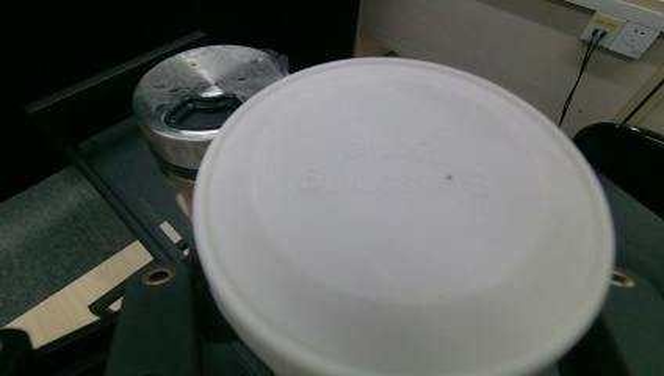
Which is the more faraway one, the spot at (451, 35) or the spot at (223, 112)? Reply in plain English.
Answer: Of the spot at (451, 35) and the spot at (223, 112), the one with the larger depth is the spot at (451, 35).
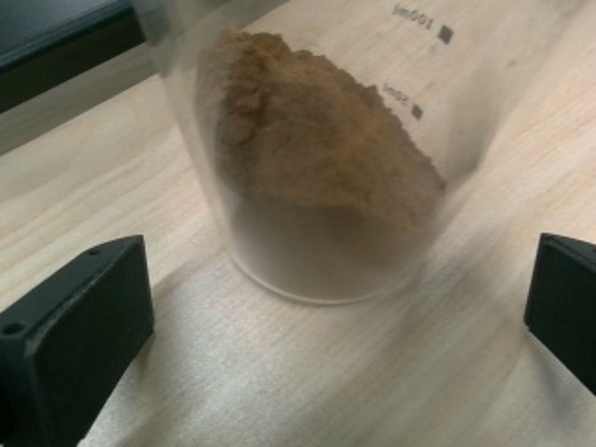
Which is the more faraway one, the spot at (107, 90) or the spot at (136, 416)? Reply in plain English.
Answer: Of the spot at (107, 90) and the spot at (136, 416), the one with the larger depth is the spot at (107, 90).
